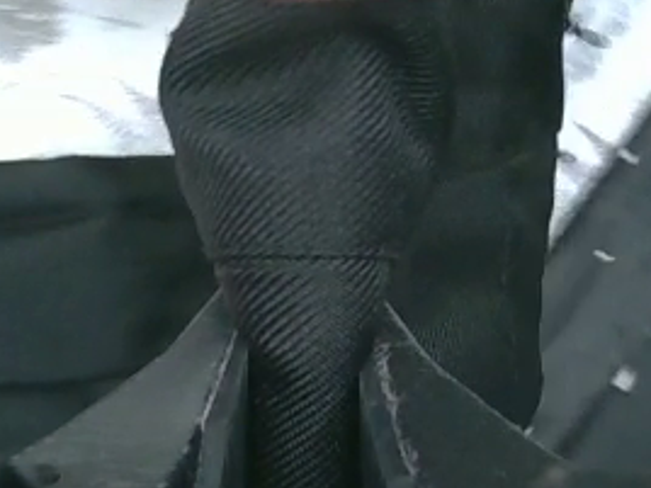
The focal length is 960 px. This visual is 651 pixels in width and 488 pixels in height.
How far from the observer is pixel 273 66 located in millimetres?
103

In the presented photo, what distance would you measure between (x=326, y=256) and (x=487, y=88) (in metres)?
0.07

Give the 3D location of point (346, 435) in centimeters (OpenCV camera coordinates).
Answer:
(0.2, 2.1, 10.6)

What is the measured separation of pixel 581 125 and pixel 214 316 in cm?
38.1

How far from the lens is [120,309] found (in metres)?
0.44

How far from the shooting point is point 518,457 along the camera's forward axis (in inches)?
3.19

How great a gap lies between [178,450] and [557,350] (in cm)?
39.9

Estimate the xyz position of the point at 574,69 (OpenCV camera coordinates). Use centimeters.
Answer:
(12.4, -8.7, 47.1)

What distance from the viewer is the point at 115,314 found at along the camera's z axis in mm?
443

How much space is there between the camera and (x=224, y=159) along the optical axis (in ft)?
0.34

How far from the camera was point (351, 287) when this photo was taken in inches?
4.13

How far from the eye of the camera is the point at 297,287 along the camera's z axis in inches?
4.08

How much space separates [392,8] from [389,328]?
0.128 ft

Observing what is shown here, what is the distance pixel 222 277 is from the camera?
0.11 m

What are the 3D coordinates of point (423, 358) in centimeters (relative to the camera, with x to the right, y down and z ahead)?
(1.1, 1.3, 10.9)

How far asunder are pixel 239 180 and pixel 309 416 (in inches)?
1.05

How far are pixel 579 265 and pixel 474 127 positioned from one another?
321 mm

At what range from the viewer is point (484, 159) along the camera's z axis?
16.1 centimetres
